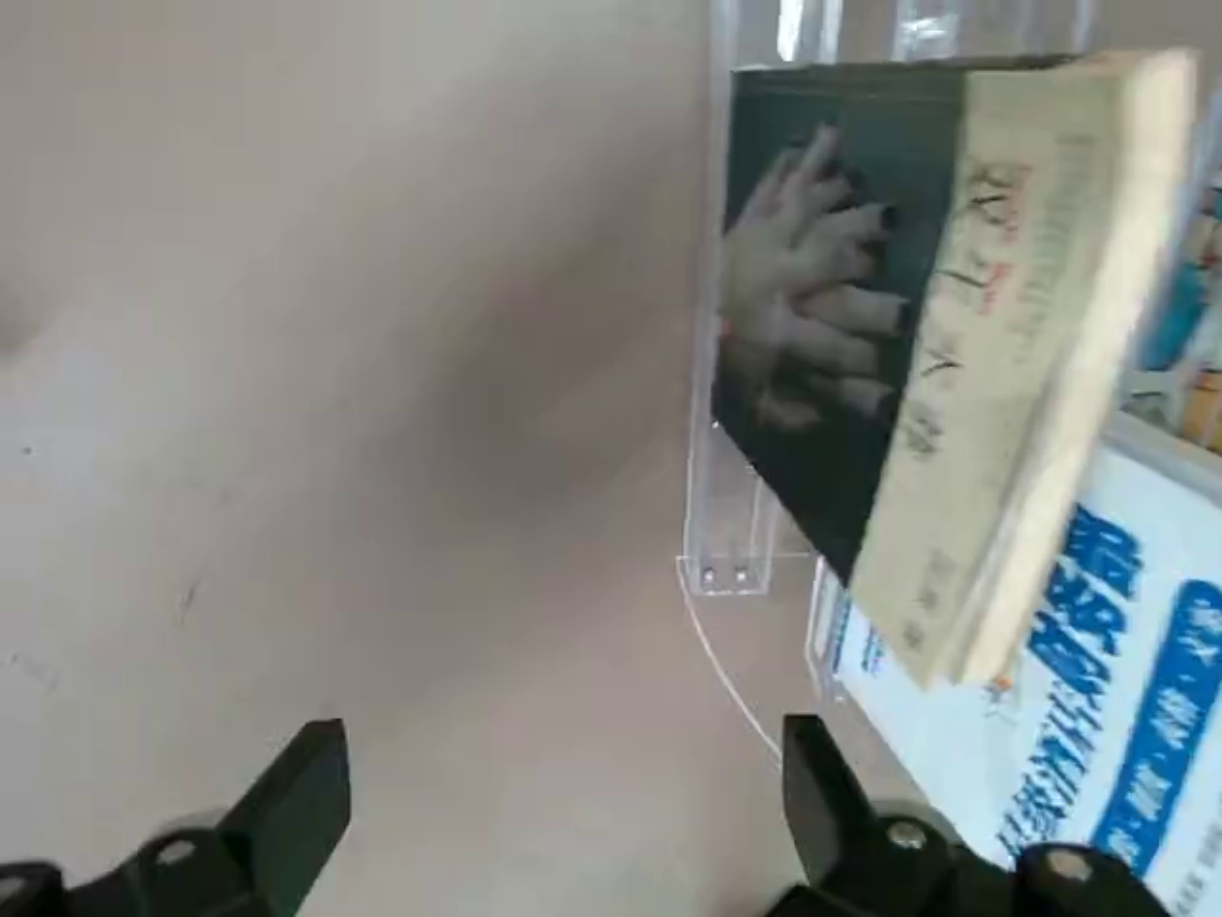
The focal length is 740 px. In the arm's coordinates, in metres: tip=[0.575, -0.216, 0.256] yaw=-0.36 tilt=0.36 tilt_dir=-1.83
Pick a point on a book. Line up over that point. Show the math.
Book: pixel (841, 325)
Going straight down, the gripper lands at: (579, 346)
Gap right in the picture ≈ 0.092 m
Gap up in the picture ≈ 0.044 m
Picture right, in the arm's axes = (cos(yaw), sin(yaw)) = (cos(-0.36), sin(-0.36)) = (0.936, -0.352)
Picture up, in the arm's axes = (-sin(yaw), cos(yaw)) = (0.352, 0.936)
Move = gap right × picture right + gap up × picture up = 0.092 × (0.936, -0.352) + 0.044 × (0.352, 0.936) = (0.102, 0.009) m
New position = tip + move = (0.575, -0.216) + (0.102, 0.009) = (0.677, -0.207) m
Length of the move = √(0.102² + 0.009²) = 0.102 m
Lined up already (within 0.02 m)? 0.102 ≥ 0.02, so no
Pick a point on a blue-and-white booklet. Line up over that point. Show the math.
Blue-and-white booklet: pixel (1070, 648)
Going straight down, the gripper lands at: (579, 346)
Gap right in the picture ≈ 0.143 m
Gap up in the picture ≈ -0.027 m
Picture right, in the arm's axes = (cos(yaw), sin(yaw)) = (cos(-0.36), sin(-0.36)) = (0.936, -0.352)
Picture up, in the arm's axes = (-sin(yaw), cos(yaw)) = (0.352, 0.936)
Move = gap right × picture right + gap up × picture up = 0.143 × (0.936, -0.352) + (-0.027) × (0.352, 0.936) = (0.124, -0.076) m
New position = tip + move = (0.575, -0.216) + (0.124, -0.076) = (0.699, -0.292) m
Length of the move = √(0.124² + (-0.076)²) = 0.145 m
Lined up already (within 0.02 m)? 0.145 ≥ 0.02, so no
